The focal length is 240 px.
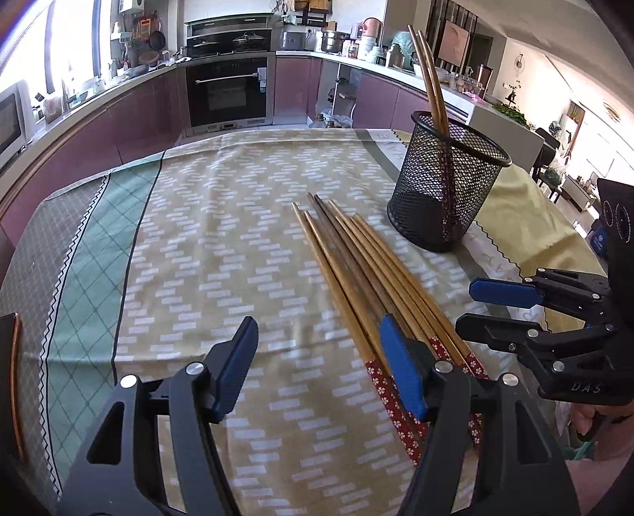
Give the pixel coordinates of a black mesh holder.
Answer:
(448, 187)

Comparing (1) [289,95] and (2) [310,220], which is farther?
(1) [289,95]

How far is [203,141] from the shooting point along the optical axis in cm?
27.4

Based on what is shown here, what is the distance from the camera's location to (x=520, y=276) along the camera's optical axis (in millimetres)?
183

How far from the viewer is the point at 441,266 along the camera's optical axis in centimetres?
18.5

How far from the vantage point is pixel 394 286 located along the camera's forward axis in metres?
0.16

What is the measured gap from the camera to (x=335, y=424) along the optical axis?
0.348 feet

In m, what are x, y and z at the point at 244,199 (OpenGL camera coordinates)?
(-0.068, 0.052, -0.213)

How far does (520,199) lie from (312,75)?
223.1 centimetres

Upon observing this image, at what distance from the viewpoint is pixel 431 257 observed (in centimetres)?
19.1

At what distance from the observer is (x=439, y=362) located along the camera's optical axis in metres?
0.07

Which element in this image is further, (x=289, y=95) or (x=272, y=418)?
(x=289, y=95)

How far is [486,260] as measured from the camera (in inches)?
7.64

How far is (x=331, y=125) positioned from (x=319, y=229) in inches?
60.52

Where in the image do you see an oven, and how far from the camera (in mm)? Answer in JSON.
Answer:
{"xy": [228, 91], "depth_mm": 1762}

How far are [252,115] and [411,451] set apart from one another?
2543 mm

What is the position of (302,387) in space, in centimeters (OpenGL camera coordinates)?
(-0.9, -7.0, -11.8)

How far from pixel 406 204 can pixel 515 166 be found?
472mm

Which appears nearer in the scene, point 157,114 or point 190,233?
point 190,233

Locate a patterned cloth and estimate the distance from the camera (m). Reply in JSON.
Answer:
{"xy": [222, 222], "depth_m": 0.191}
